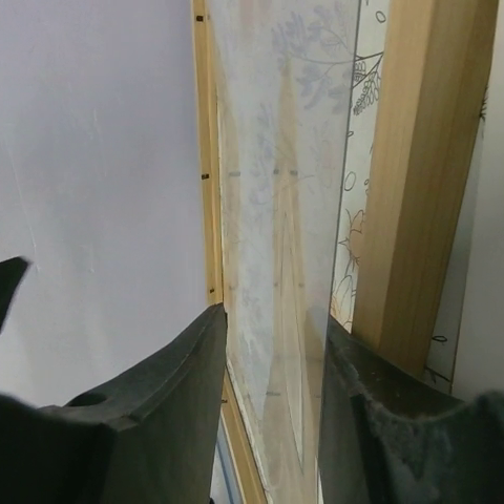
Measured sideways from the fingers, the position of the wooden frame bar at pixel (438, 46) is 3cm right.
